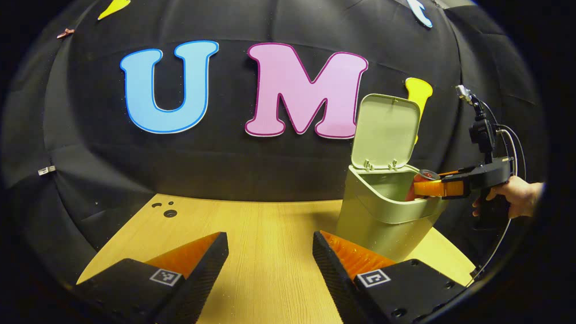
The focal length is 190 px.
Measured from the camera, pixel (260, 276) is 0.357 metres away.
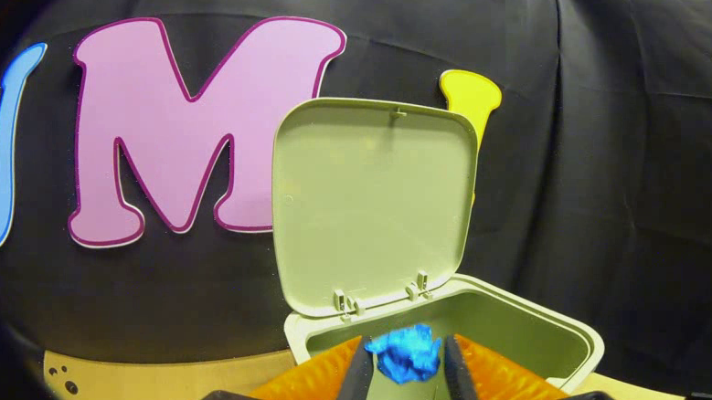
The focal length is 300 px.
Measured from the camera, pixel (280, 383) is 0.086 metres away.
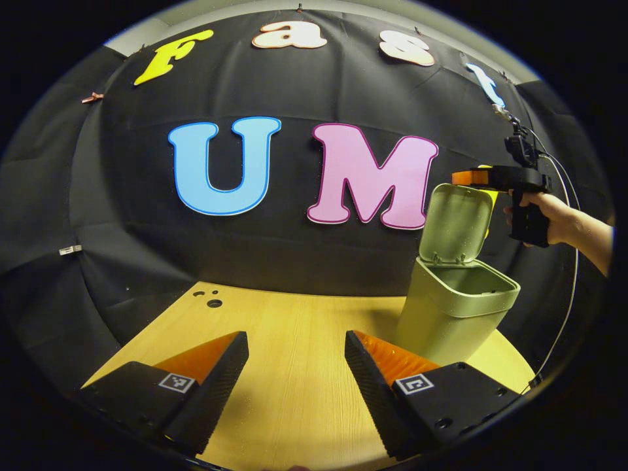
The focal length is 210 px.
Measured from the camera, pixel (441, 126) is 0.459 metres away.
